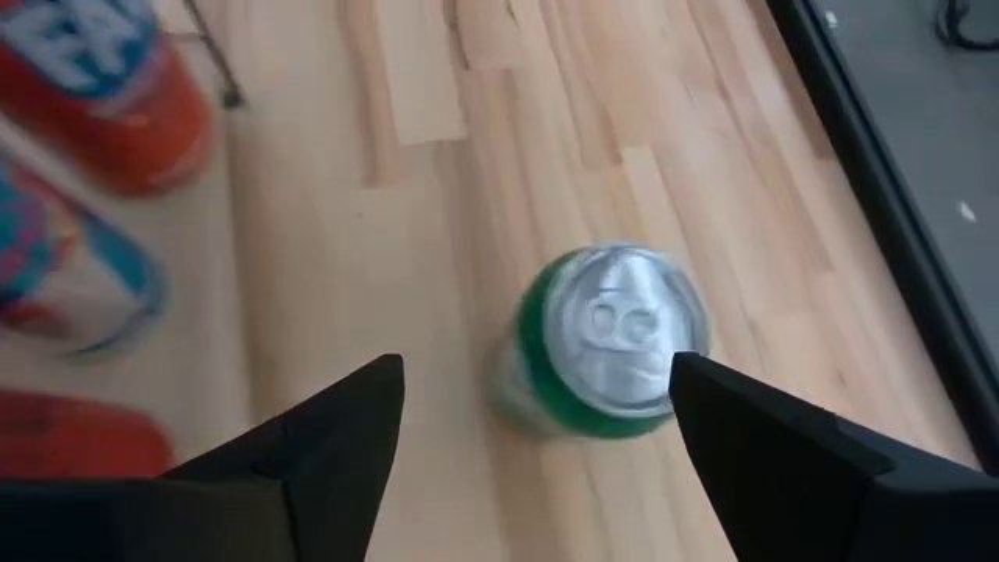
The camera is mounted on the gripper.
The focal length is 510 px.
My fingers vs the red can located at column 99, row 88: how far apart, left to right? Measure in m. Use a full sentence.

With respect to the gripper tips, the lateral displacement of the red can located at column 99, row 88 is 0.145 m left.

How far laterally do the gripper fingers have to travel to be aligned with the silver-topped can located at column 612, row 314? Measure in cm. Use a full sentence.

For the fingers to line up with the silver-topped can located at column 612, row 314, the hand should shift 2.5 cm right.

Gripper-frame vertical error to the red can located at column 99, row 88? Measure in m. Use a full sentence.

For the arm to point straight at the red can located at column 99, row 88, its up/down shift in the gripper's own frame is 0.058 m up.

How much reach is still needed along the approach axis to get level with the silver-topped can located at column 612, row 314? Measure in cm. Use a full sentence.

Projected onto the approach axis, the distance from the fingertips to the silver-topped can located at column 612, row 314 comes to 4.7 cm.

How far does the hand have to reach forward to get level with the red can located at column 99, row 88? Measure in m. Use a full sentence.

The approach-axis offset between the TCP and the red can located at column 99, row 88 is 0.087 m.

